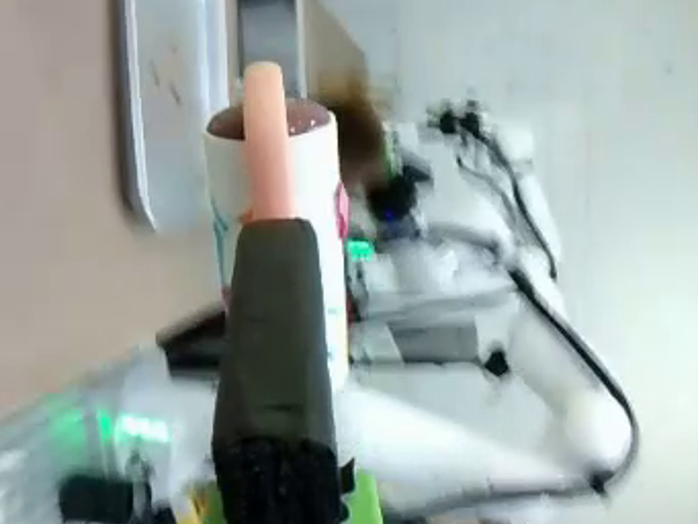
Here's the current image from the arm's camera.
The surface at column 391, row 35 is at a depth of three hundred eighty-five centimetres.
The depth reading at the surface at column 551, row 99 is three hundred seventy-three centimetres.
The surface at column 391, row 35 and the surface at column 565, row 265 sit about one hundred fifty-two centimetres from each other.
